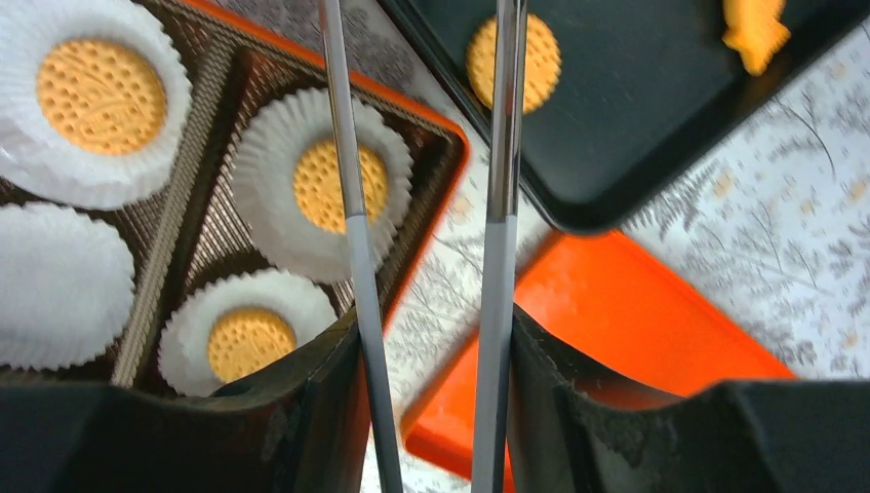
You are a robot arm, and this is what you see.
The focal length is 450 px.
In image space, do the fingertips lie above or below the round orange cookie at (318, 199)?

below

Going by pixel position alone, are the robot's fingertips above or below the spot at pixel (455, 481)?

above

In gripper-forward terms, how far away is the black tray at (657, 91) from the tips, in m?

0.155 m

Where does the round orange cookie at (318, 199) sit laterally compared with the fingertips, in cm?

6.1 cm to the left

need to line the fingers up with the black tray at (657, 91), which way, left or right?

right

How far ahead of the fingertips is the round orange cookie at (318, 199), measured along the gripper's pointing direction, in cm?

8.3 cm

